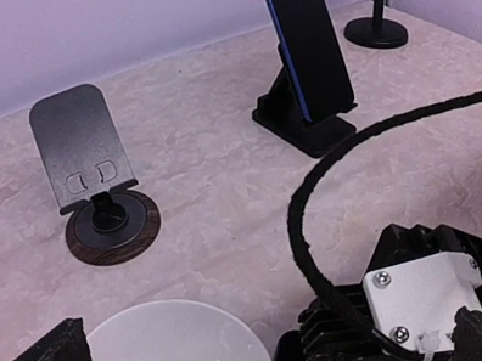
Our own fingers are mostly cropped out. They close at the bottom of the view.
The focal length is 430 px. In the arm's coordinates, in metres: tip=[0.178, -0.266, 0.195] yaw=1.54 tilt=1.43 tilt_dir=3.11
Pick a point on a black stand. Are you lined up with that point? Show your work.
Black stand: at (278, 112)
Where the gripper would land, going straight down: below the image
Offset right in the image ≈ 0.013 m
Offset up in the image ≈ 0.392 m
Image right, in the arm's axes = (cos(yaw), sin(yaw)) = (cos(1.54), sin(1.54)) = (0.031, 1.000)
Image up, in the arm's axes = (-sin(yaw), cos(yaw)) = (-1.000, 0.031)
Move = offset right · image right + offset up · image up = 0.013 · (0.031, 1.000) + 0.392 · (-1.000, 0.031) = (-0.392, 0.025) m
New position = tip + move = (0.178, -0.266) + (-0.392, 0.025) = (-0.214, -0.241) m
Distance to move = √((-0.392)² + 0.025²) = 0.393 m
Lined up (within 0.02 m)? 0.393 ≥ 0.02, so no
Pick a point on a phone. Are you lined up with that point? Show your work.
Phone: at (312, 57)
Where the gripper would land, going straight down: below the image
Offset right in the image ≈ 0.047 m
Offset up in the image ≈ 0.354 m
Image right, in the arm's axes = (cos(yaw), sin(yaw)) = (cos(1.54), sin(1.54)) = (0.031, 1.000)
Image up, in the arm's axes = (-sin(yaw), cos(yaw)) = (-1.000, 0.031)
Move = offset right · image right + offset up · image up = 0.047 · (0.031, 1.000) + 0.354 · (-1.000, 0.031) = (-0.353, 0.058) m
New position = tip + move = (0.178, -0.266) + (-0.353, 0.058) = (-0.175, -0.208) m
Distance to move = √((-0.353)² + 0.058²) = 0.358 m
Lined up (within 0.02 m)? 0.358 ≥ 0.02, so no
